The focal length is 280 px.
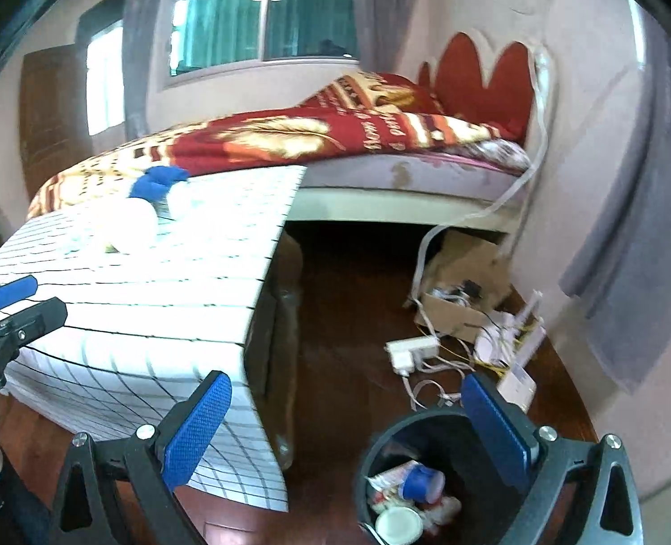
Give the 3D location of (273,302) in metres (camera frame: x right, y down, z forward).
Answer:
(-0.172, 0.082, 0.743)

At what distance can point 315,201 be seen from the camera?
2.385 feet

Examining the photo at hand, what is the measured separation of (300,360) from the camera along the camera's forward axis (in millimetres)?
694

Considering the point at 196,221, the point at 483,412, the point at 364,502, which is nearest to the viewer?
the point at 483,412

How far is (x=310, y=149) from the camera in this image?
24.44 inches

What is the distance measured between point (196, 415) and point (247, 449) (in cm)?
26.6

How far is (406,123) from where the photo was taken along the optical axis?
638 millimetres

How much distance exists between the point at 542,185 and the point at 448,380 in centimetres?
68.4

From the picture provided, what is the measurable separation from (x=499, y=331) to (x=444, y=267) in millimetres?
310

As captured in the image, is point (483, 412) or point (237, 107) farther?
point (237, 107)

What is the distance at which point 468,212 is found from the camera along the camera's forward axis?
0.761m

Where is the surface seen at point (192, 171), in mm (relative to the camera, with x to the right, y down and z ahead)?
(-367, -266, 607)

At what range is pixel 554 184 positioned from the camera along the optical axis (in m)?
0.610

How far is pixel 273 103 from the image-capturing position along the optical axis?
5.759 ft

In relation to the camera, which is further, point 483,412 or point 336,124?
point 336,124

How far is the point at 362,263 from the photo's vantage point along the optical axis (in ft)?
3.501

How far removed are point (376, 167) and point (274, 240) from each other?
1.527 feet

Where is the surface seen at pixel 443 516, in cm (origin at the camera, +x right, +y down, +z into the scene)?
(18.4, 41.7, 30.3)

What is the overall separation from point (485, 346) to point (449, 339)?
0.113 metres

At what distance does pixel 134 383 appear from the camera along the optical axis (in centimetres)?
18.6

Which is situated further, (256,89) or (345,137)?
(256,89)

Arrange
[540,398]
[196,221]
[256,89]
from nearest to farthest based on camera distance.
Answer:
[196,221] < [540,398] < [256,89]

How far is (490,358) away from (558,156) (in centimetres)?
65.5
